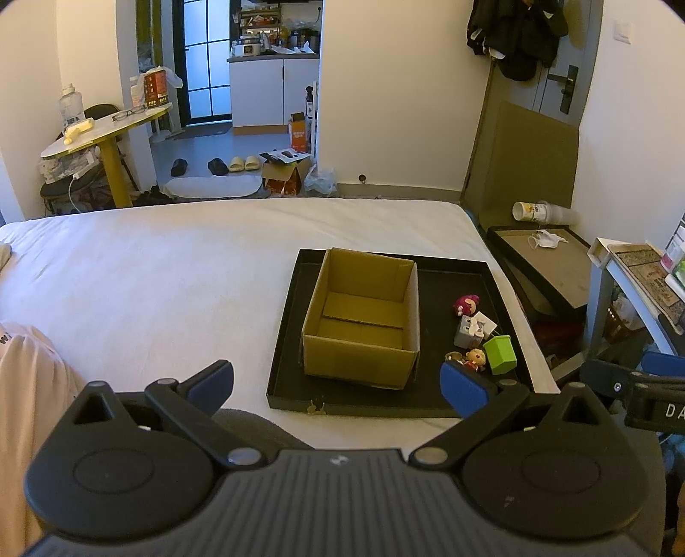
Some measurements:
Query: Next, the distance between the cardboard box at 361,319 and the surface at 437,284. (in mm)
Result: 204
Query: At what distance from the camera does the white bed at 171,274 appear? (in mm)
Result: 644
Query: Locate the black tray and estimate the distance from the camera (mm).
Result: 282,325, 530 mm
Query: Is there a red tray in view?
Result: nope
